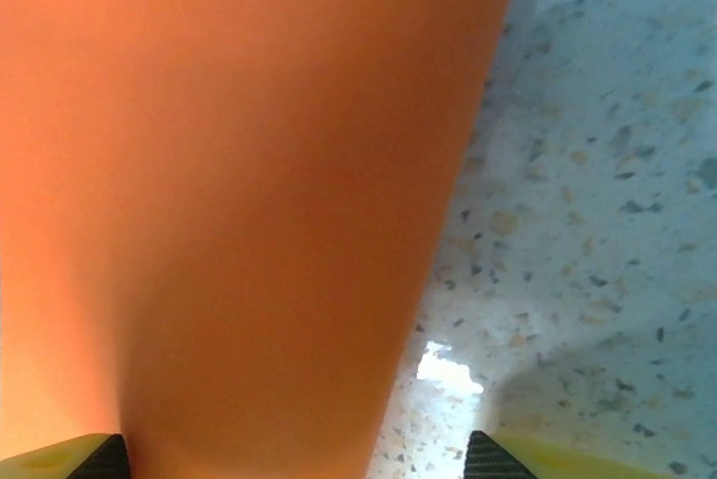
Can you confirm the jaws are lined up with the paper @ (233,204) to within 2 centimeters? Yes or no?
no
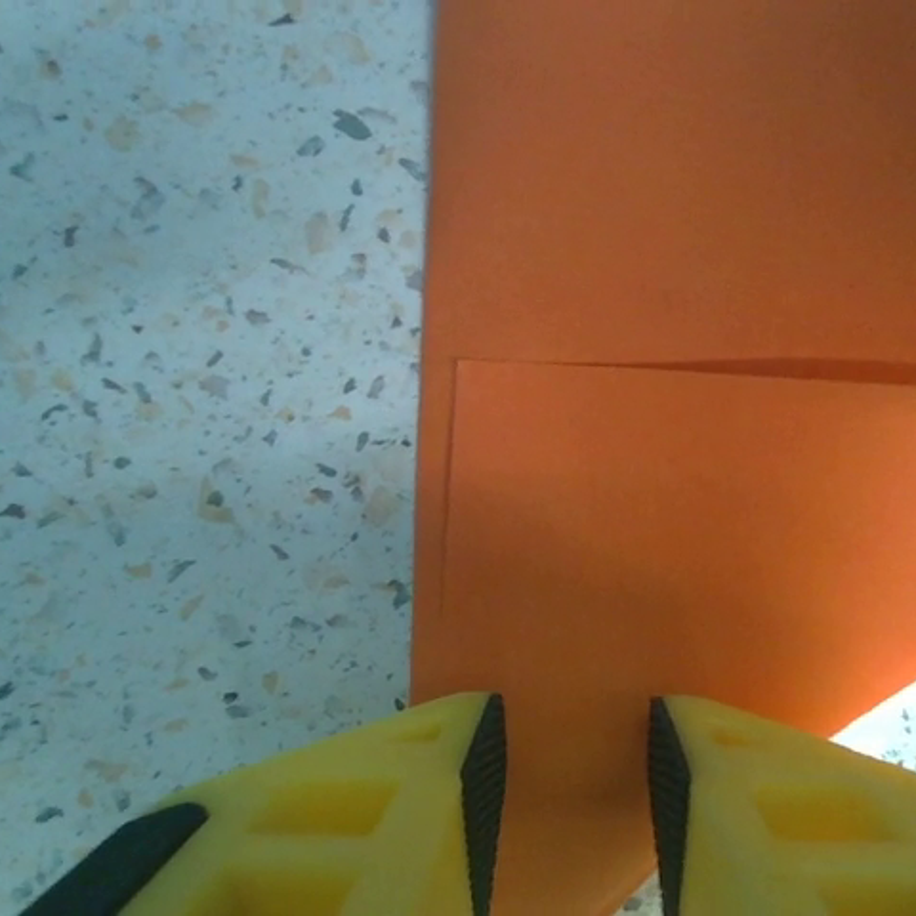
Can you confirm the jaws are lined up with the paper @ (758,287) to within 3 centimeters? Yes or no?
no
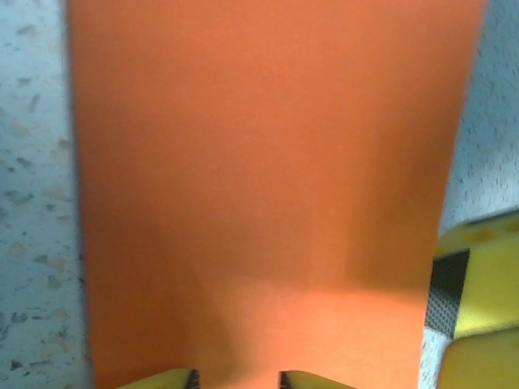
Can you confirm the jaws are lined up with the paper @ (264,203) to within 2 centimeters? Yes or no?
no
